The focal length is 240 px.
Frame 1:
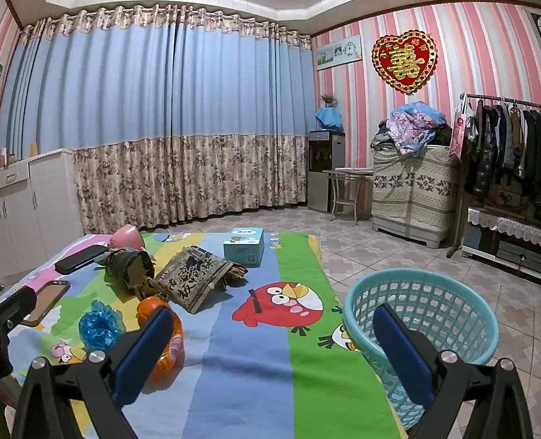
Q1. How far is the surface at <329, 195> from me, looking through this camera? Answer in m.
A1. 2.91

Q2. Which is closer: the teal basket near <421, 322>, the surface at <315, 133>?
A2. teal basket near <421, 322>

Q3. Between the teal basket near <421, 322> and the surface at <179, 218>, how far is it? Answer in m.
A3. 2.51

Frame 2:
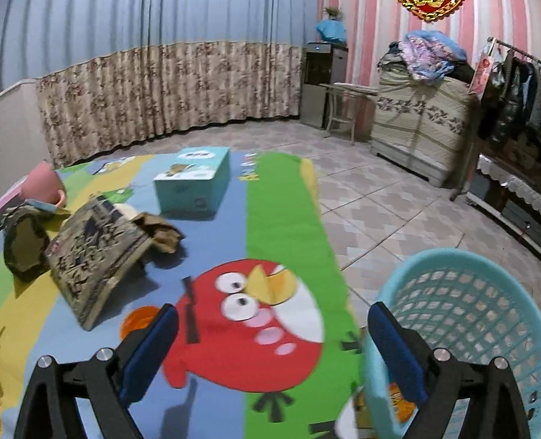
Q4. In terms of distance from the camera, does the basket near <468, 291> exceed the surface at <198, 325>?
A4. yes

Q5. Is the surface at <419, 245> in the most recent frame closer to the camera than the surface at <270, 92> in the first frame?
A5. yes

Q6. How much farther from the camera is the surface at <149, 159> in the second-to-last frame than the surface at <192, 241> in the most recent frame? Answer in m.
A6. 1.97

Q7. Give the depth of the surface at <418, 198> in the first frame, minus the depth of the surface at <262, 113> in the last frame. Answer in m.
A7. -0.86

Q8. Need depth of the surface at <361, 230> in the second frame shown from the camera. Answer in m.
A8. 1.07

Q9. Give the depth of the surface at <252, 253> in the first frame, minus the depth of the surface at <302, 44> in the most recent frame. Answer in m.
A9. -1.87

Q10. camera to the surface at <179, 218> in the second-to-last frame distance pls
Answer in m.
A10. 2.52

